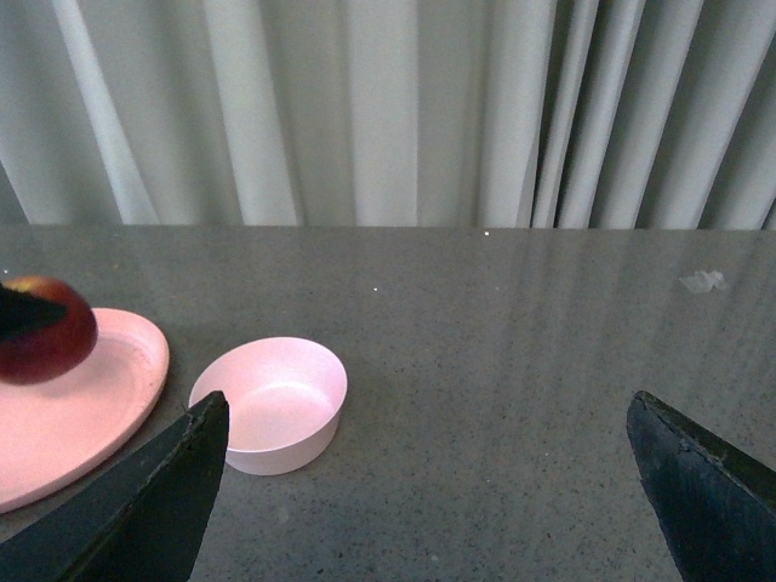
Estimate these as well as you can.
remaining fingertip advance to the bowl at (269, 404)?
23.8 centimeters forward.
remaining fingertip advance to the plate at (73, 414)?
22.7 centimeters forward.
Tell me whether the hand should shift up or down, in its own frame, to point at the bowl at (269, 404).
Go down.
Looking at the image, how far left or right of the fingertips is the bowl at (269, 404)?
From here, 11.1 centimeters left.
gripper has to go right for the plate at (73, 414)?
No
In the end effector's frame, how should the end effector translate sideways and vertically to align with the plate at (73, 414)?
Go 27.9 centimeters left and 22.2 centimeters down.
